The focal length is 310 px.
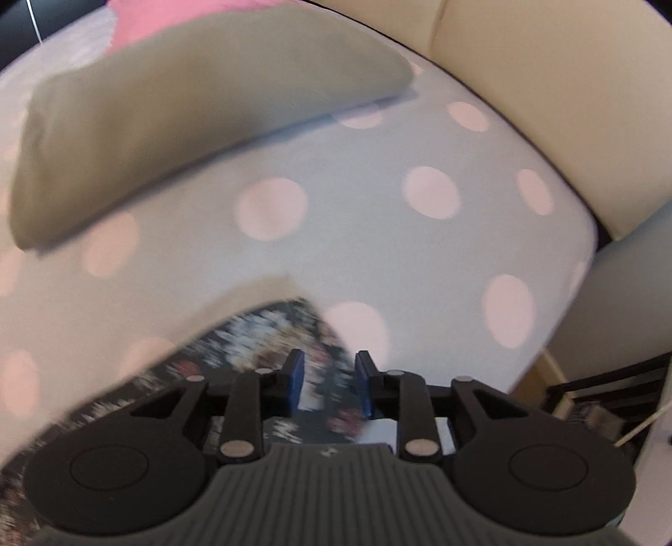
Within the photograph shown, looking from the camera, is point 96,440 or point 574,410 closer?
point 96,440

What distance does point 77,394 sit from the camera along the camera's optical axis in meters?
0.200

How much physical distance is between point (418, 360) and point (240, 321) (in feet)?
0.468

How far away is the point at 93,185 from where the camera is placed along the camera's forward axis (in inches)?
9.43

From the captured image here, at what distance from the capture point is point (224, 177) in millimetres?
297

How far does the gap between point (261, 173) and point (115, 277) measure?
0.175 m

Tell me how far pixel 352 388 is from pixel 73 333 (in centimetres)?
25.9

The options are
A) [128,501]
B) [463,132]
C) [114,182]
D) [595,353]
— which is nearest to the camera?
[128,501]

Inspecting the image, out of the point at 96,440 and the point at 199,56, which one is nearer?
the point at 96,440

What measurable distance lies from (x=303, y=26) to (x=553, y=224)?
442mm

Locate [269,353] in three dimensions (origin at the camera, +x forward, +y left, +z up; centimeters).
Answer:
(23.0, 4.6, -5.1)

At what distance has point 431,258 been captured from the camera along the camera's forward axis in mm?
276

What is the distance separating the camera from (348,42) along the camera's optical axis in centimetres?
34.8

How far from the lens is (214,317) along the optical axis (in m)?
0.246

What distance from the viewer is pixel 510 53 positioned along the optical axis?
0.283 m

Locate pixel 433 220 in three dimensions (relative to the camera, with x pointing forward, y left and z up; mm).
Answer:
(291, -97, 62)

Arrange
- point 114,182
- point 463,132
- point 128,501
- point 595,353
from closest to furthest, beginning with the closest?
point 128,501 < point 114,182 < point 463,132 < point 595,353

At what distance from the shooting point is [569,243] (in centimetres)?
31.8

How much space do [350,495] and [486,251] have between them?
0.294 m

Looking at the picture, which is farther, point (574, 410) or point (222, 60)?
point (574, 410)

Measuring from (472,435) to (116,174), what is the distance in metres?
0.343

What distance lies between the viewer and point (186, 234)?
27.1 centimetres

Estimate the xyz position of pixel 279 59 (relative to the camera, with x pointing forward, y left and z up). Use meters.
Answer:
(0.317, 0.065, 0.280)
